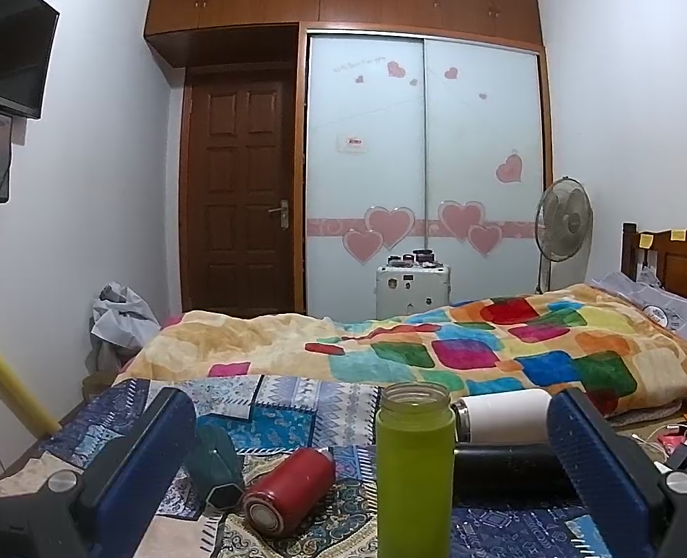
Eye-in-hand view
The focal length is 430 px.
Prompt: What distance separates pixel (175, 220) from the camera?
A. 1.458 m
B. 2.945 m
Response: B. 2.945 m

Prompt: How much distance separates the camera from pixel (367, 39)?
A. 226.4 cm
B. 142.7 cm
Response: A. 226.4 cm

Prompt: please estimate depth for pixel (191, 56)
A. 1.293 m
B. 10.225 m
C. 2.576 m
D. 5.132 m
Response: C. 2.576 m

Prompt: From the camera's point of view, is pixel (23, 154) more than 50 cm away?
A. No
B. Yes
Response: B. Yes

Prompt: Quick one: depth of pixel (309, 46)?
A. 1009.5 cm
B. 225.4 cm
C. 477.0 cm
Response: B. 225.4 cm

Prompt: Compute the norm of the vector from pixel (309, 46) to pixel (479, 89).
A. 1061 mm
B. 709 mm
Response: A. 1061 mm

